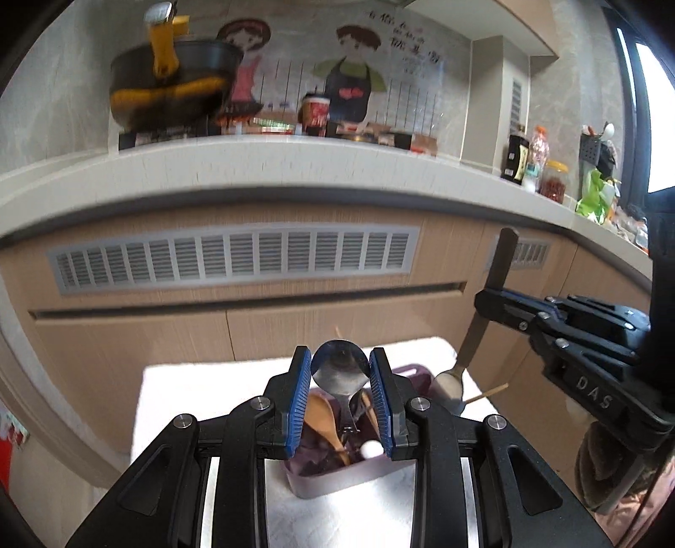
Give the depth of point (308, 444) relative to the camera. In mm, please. 265 mm
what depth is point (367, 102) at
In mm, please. 738 mm
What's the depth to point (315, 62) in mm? 615 mm
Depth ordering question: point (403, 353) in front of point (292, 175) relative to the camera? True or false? False
